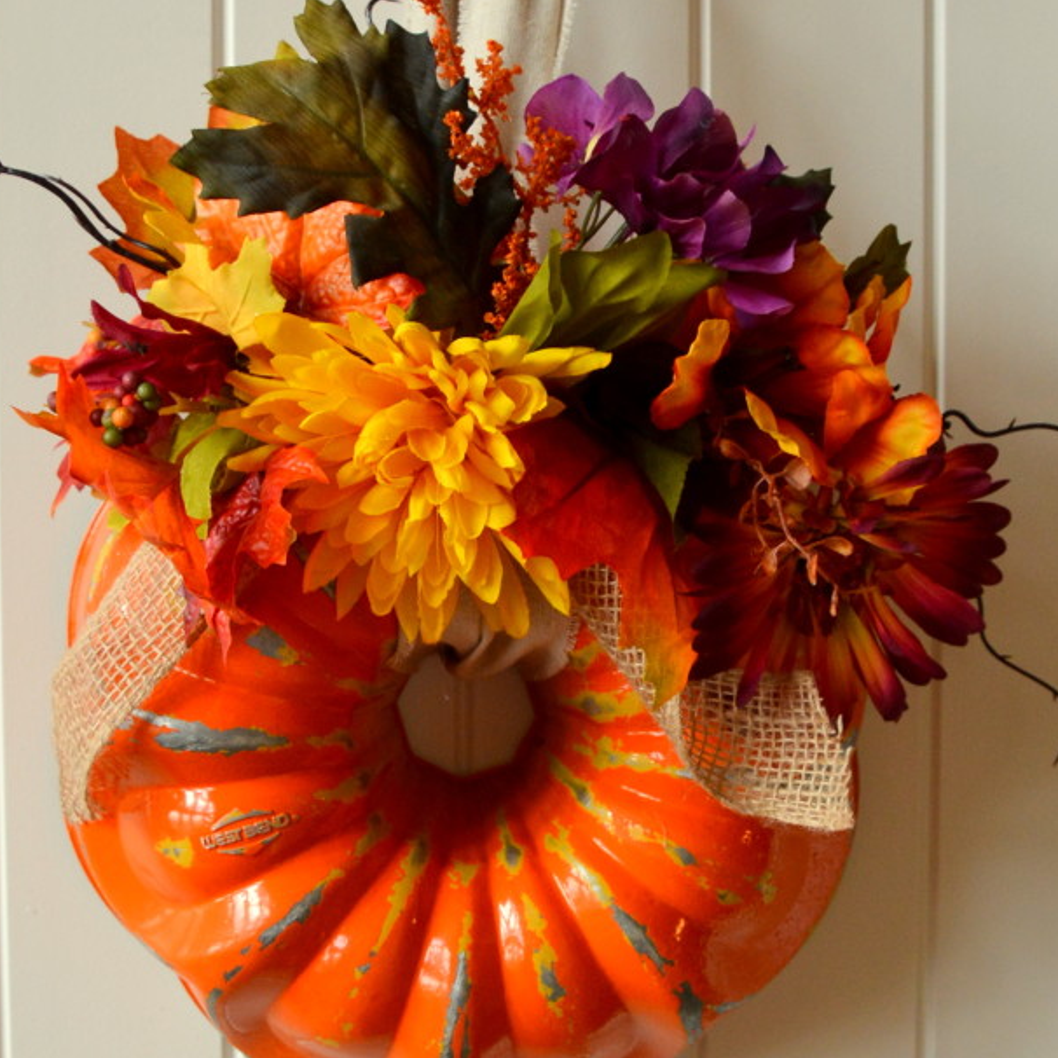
> Range to the green silk leaf at x=364, y=158 (inches)? Round it.
about 20 inches
> Which one is closer to the lens, the silk floral arrangement at x=522, y=370 or point x=894, y=772, in this image?
the silk floral arrangement at x=522, y=370
> I need to know: is the yellow chrysanthemum at x=409, y=460 nearer the camera than the orange bundt pan at x=430, y=868 is?
yes
> What's the z-distance of point x=1057, y=32 from the camera (inches)? Round it.
about 26 inches
> Depth reading at point x=20, y=746 (inches)? Round it.
about 26 inches
